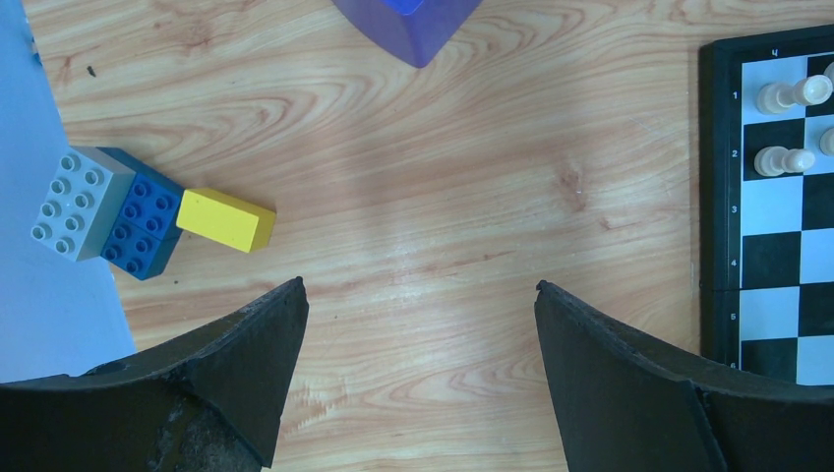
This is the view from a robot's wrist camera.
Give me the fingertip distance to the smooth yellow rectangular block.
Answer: ~0.169 m
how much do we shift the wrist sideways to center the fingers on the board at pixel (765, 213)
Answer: 0.197 m right
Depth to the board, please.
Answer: ~0.242 m
